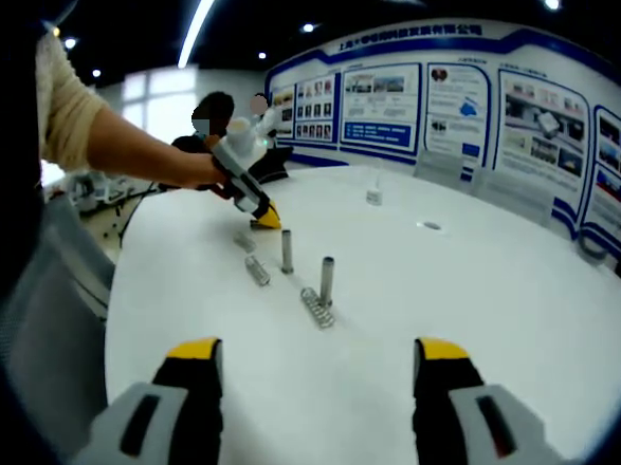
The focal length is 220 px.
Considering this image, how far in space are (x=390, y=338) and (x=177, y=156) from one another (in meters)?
0.36

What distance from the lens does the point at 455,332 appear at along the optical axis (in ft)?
0.60

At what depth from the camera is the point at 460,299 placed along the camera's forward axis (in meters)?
0.23

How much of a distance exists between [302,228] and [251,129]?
0.20m

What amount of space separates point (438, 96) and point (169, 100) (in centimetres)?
449.6

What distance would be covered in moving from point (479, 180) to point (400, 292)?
0.90 metres

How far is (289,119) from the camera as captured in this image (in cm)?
365.7

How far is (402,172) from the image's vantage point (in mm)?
2242

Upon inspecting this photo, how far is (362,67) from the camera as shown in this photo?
2.17 m

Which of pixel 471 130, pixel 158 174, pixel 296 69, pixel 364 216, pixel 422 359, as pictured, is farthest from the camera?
pixel 296 69

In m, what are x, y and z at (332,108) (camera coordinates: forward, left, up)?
(2.785, -0.299, 1.755)

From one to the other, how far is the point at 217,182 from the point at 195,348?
0.29 meters

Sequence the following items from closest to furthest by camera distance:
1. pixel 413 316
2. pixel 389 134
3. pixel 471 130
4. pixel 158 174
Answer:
pixel 413 316
pixel 158 174
pixel 471 130
pixel 389 134

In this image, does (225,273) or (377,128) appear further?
(377,128)

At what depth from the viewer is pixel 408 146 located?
2078 mm

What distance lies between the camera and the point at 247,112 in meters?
4.22

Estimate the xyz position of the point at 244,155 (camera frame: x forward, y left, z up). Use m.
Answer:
(0.305, 0.097, 0.113)

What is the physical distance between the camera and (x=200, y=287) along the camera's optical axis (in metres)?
0.25

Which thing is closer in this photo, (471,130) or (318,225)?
(318,225)

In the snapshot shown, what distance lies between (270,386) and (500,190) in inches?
42.26

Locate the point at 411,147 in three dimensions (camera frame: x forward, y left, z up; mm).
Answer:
(2059, -1051, 906)

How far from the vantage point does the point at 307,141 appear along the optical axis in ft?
11.22

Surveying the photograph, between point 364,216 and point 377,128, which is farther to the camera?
point 377,128
